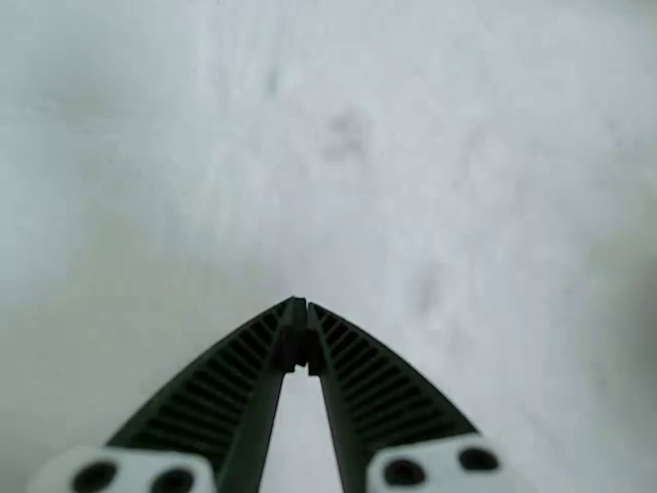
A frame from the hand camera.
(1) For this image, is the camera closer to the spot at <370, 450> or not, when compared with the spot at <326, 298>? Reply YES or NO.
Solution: YES.
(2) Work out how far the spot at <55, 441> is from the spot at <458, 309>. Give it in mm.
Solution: Approximately 142 millimeters.
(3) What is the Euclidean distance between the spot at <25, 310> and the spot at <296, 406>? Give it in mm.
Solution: Approximately 102 millimeters.
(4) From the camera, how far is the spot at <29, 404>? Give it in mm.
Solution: Approximately 159 millimeters.
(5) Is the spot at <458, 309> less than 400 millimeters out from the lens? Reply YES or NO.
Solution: YES.
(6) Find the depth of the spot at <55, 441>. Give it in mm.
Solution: Approximately 156 millimeters.
